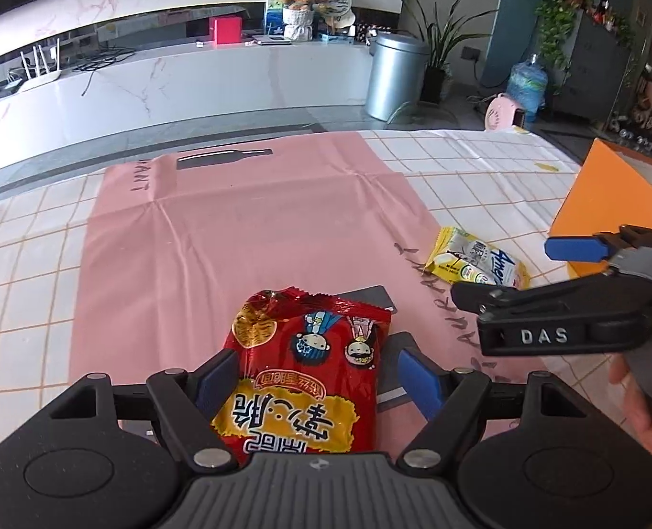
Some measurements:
The image puts the pink mat at (246, 218) at a depth of 27.8 centimeters.
From the pink mat at (246, 218) to the spot at pixel (516, 293) it is 20.5 centimeters.
From the lens, the red snack pack at (308, 371) is about 16.3 centimeters away.
The image puts the spot at pixel (29, 377) at a depth of 15.5 centimeters.
